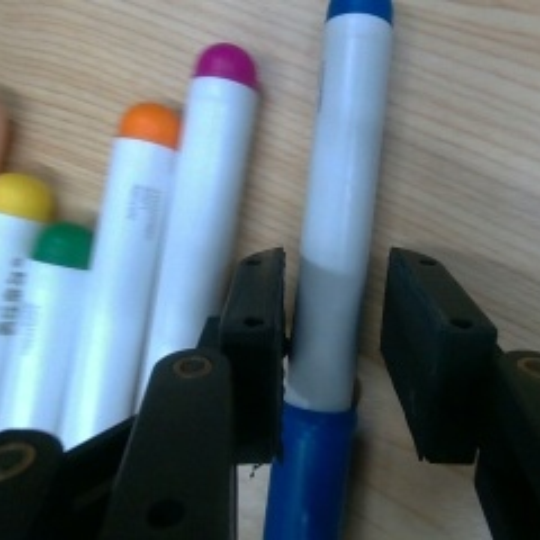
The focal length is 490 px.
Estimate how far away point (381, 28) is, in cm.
10.1
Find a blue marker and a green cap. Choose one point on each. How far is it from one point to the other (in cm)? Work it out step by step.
Blue marker: at (309, 471), depth ≈ 10.0 cm
Green cap: at (64, 241), depth ≈ 10.9 cm
Offset across the image ≈ 7.2 cm
Depth offset = 10.9 - 10.0 = 0.9 cm
Total distance = sqrt(offset across the image^2 + depth offset^2) = sqrt(7.2^2 + 0.9^2) = 7.3 cm
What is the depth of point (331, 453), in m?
0.101
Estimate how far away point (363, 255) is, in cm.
10.2
